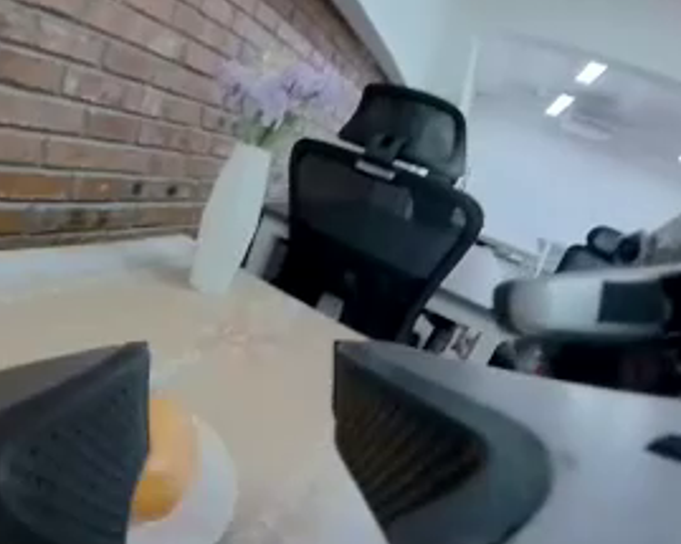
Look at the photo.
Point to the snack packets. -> no snack packets visible
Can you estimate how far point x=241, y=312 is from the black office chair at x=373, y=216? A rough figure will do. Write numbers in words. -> twenty-one inches
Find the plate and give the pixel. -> x=203, y=507
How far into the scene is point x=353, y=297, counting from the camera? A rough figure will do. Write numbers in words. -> forty-three inches
